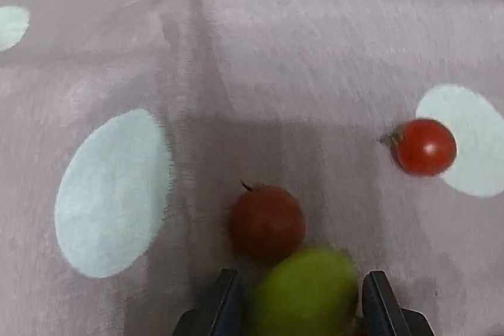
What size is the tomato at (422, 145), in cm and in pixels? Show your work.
True size ~ 2.8 cm
Edges: (410, 121), (437, 174)
Size in pixels = sqrt((437 - 410)**2 + (174 - 121)**2) = 59 px
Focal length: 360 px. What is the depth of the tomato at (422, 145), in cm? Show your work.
Depth = focal length * true size / size in pixels = 360 * 2.8 / 59 = 17.1 cm
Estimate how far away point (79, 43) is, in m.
0.179
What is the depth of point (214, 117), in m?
0.152
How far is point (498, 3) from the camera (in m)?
0.213
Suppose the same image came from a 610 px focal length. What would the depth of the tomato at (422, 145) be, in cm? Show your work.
Depth = focal length * true size / size in pixels = 610 * 2.8 / 59 = 28.9 cm
